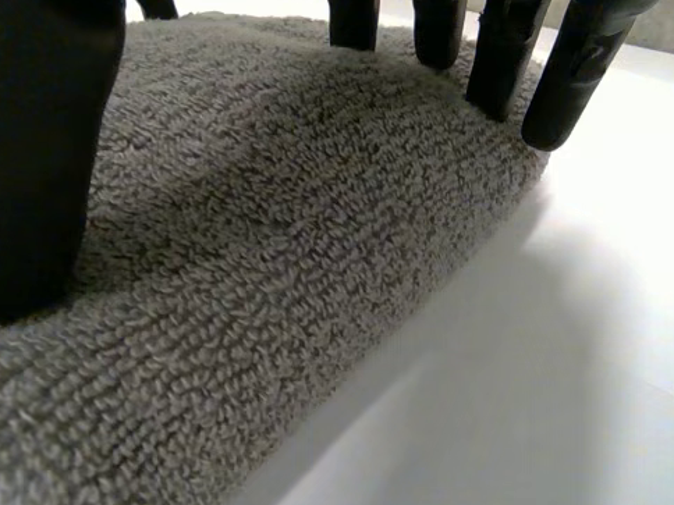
Point 581,405 — depth?
1) 61.4 cm 2) 32.3 cm 3) 17.0 cm
Answer:
3)
What is the depth value of point 667,455?
1) 15.7 cm 2) 7.7 cm
Answer:
1)
Which object, point 451,501 or point 534,399, has more distance to the camera?
1) point 534,399 2) point 451,501
Answer:
1)
In this picture, how far from the camera is point 656,64?
1) 52.3 cm 2) 36.7 cm 3) 74.6 cm 4) 25.7 cm
Answer:
1)
